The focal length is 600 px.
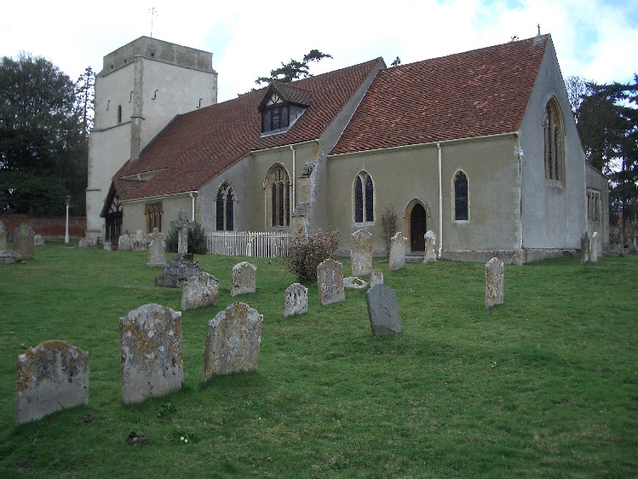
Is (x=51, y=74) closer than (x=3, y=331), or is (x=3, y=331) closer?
(x=3, y=331)

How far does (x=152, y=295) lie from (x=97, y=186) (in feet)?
95.7

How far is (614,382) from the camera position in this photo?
7915mm

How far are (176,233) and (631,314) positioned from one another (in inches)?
779

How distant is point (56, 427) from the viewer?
6557mm

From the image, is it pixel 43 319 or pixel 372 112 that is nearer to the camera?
pixel 43 319

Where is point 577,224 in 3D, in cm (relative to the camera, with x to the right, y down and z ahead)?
(1122, -65, 2620)

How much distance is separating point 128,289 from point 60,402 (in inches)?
353

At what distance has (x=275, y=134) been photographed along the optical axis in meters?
28.6

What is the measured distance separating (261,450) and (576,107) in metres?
43.8

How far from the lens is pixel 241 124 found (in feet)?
105

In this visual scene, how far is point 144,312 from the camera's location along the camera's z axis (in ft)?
24.0

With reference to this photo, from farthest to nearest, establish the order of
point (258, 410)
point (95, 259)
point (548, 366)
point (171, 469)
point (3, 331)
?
point (95, 259)
point (3, 331)
point (548, 366)
point (258, 410)
point (171, 469)

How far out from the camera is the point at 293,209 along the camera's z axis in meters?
26.8

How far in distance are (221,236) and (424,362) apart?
18567 millimetres

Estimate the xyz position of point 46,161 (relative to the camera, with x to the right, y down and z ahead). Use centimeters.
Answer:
(-2290, -655, 5083)

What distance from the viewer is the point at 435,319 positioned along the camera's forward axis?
1216 cm

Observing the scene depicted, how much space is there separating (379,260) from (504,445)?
16849 millimetres

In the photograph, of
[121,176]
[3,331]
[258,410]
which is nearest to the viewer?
[258,410]

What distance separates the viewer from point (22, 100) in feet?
170

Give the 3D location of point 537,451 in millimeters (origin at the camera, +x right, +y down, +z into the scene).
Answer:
(2191, 2119, 6053)

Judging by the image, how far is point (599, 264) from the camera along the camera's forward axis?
1999 cm
